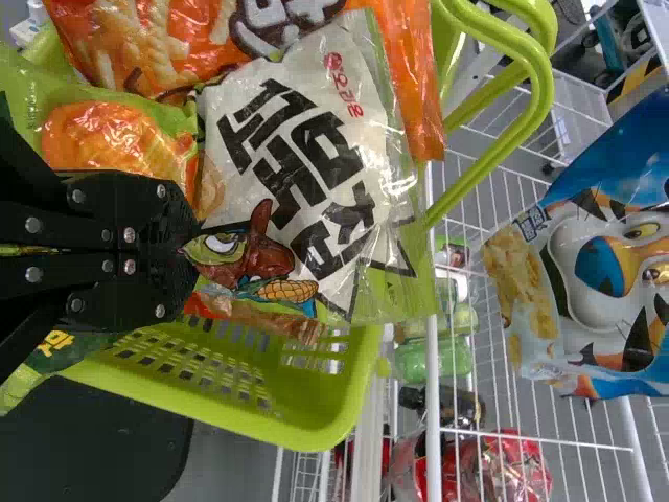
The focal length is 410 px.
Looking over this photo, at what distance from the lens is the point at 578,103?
1.881m

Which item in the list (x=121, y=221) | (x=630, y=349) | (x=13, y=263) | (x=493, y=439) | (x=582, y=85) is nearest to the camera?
(x=13, y=263)

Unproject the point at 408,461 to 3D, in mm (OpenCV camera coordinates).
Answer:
(93, 288, 551)

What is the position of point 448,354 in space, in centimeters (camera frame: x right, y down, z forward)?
(17.9, 17.2, 67.0)

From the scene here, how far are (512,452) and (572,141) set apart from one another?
162.8cm

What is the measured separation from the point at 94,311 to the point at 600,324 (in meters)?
0.380

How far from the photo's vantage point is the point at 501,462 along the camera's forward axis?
450 mm

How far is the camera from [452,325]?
2.211ft

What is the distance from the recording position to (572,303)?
1.221ft

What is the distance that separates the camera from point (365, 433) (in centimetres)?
61.4

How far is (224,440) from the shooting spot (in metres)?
0.949

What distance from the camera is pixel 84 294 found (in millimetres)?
115

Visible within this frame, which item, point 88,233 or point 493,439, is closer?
point 88,233

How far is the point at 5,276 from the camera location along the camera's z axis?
92 millimetres

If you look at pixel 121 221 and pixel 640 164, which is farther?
pixel 640 164

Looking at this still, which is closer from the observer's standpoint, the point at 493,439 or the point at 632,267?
the point at 632,267

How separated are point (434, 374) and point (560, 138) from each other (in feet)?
5.492

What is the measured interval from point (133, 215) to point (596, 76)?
2.602 meters

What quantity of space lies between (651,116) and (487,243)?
0.190 metres

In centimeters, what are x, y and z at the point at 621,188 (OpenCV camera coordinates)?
(25.1, -5.3, 36.2)

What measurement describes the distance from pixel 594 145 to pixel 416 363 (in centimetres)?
39.4

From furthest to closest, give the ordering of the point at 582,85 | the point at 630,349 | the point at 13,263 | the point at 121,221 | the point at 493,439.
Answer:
the point at 582,85 → the point at 493,439 → the point at 630,349 → the point at 121,221 → the point at 13,263

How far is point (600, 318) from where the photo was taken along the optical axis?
0.353 m
